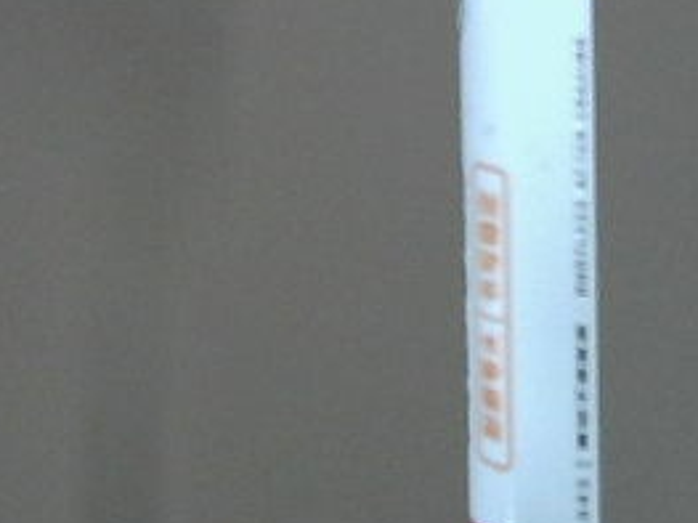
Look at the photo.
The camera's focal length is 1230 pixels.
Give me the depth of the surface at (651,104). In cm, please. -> 27.6cm
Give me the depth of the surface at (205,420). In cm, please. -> 29.1cm
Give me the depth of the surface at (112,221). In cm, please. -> 28.7cm
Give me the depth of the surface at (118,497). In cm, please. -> 29.4cm
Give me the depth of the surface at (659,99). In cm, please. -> 27.5cm
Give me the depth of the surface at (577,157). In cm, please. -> 12.1cm
